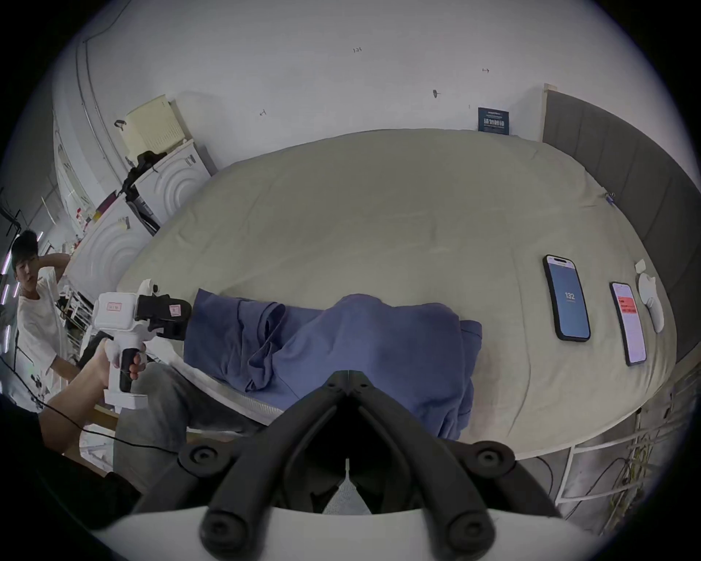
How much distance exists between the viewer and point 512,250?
0.914ft

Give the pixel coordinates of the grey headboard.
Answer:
(624,171)

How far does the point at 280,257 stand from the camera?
15.36 inches

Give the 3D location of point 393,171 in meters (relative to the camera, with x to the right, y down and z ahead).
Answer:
(0.115, -0.298, 0.508)

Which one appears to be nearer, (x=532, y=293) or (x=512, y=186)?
(x=532, y=293)

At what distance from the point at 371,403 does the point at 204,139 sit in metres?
1.893

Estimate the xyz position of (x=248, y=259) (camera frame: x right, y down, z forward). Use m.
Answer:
(-0.223, -0.047, 0.414)

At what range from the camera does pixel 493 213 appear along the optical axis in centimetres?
33.5

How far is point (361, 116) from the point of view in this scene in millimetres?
879

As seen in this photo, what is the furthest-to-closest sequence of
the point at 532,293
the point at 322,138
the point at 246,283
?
the point at 322,138
the point at 246,283
the point at 532,293

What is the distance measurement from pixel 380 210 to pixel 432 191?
0.132 m

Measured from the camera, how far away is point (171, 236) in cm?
66.6

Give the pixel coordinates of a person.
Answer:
(33, 302)

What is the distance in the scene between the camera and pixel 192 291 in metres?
0.405

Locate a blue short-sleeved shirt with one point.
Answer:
[360, 342]

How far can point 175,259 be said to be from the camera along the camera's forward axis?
52.8 centimetres

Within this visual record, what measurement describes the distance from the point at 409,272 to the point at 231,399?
0.371m

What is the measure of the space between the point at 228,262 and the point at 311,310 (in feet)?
0.918

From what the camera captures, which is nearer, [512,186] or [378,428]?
[378,428]

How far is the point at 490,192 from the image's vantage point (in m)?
0.374
